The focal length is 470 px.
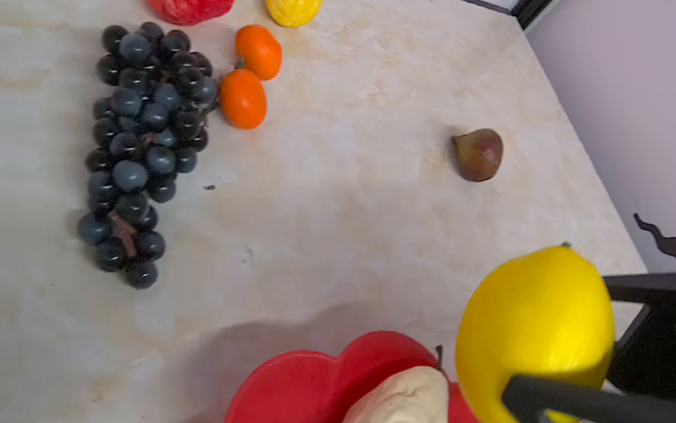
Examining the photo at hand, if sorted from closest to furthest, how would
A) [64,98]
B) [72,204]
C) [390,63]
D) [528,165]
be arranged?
[72,204] < [64,98] < [390,63] < [528,165]

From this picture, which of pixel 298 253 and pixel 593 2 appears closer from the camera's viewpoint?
pixel 298 253

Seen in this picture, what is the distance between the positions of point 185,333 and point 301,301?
0.280 ft

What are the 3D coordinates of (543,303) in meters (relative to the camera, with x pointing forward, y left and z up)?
(0.191, -0.087, -0.037)

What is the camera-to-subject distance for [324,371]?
11.05 inches

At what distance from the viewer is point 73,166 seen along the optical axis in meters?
0.313

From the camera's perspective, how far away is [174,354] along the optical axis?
0.945ft

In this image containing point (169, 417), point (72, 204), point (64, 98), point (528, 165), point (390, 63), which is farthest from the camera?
point (528, 165)

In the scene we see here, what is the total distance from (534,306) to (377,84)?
1.180 feet

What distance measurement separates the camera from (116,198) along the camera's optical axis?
28.7 cm

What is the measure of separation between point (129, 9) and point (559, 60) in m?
0.674

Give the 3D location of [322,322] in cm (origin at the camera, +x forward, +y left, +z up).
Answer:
(34.6, 1.0, -7.8)

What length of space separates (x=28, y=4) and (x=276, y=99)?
0.187 m

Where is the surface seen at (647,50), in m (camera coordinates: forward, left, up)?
(0.671, -0.451, 0.217)

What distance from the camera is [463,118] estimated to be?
1.844 feet

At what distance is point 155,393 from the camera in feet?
0.895

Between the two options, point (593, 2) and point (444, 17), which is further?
point (593, 2)

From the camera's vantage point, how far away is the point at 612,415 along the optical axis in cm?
16.3

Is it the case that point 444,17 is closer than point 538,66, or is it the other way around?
point 444,17

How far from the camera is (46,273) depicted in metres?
0.277

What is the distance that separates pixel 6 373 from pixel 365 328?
22.5cm

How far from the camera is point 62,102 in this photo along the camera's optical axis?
33.0cm

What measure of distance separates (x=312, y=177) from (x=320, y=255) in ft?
0.227
